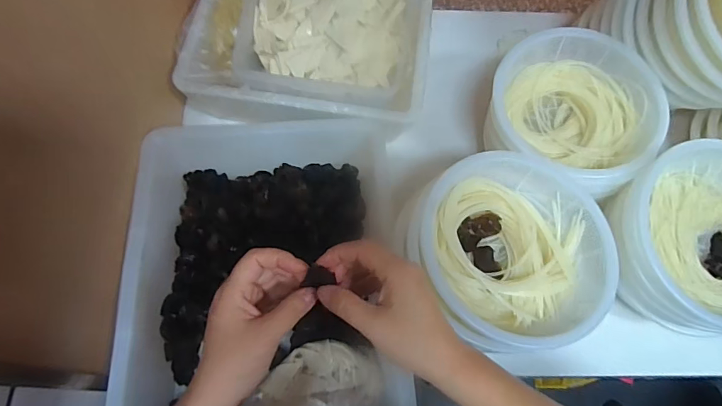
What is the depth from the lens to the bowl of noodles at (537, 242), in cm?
44.6
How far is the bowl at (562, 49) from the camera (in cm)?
52.7
